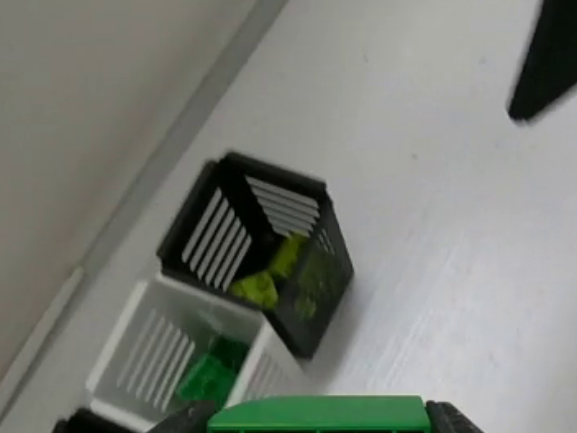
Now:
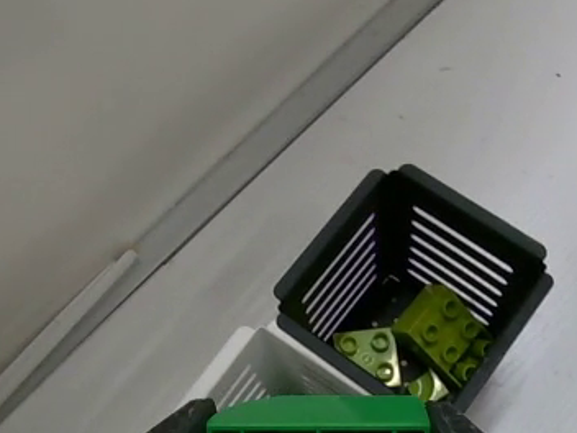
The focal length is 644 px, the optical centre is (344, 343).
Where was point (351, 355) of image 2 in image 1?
[243, 297]
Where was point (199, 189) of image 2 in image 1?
[119, 211]
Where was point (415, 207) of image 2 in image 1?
[250, 180]
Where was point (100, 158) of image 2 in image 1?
[36, 202]
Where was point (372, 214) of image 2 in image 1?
[217, 189]
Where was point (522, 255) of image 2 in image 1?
[314, 191]
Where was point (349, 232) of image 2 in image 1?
[203, 203]
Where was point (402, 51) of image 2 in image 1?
[248, 72]
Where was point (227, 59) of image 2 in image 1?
[113, 111]
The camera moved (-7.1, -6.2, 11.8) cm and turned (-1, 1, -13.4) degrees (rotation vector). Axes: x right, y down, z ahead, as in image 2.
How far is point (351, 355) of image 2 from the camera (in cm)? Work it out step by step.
In image 1: (243, 297)
Lens distortion: small
With the camera's turn undone = (243, 297) rotated by (1, -1, 13.4) degrees = (246, 262)
Parallax in x = 246 - 351 = -105 px
Pixels from centre = 246 - 344 = -98 px
Depth = (focal length × move right - pixels from centre × move ahead) / parallax = (644 × (-7.1) - (-98) × 11.8) / (-105) = (-4572.4 - (-1156.4)) / (-105) = -3416 / (-105) = 32.5 cm
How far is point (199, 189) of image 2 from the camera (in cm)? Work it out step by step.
In image 1: (119, 211)
Lens distortion: small
With the camera's turn undone = (119, 211) rotated by (1, -1, 13.4) degrees = (144, 148)
Parallax in x = 144 - 199 = -55 px
Pixels from centre = 144 - 344 = -200 px
Depth = (focal length × move right - pixels from centre × move ahead) / parallax = (644 × (-7.1) - (-200) × 11.8) / (-55) = (-4572.4 - (-2360)) / (-55) = -2212.4 / (-55) = 40.2 cm
